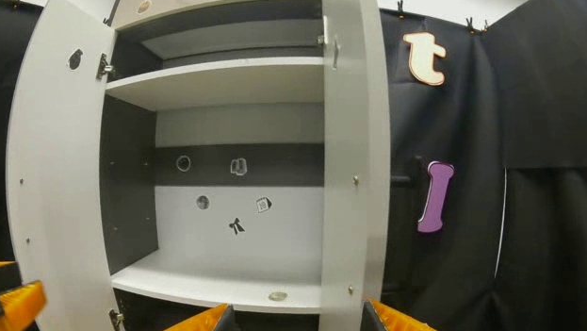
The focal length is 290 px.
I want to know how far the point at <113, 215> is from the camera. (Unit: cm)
52.8 centimeters
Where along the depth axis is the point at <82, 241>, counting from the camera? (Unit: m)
0.414 meters
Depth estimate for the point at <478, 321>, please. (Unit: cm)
89.2 centimeters
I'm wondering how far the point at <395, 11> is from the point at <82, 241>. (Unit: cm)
136.5 centimeters
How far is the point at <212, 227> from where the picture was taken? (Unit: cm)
71.5 centimeters
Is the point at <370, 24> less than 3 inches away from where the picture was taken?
Nope
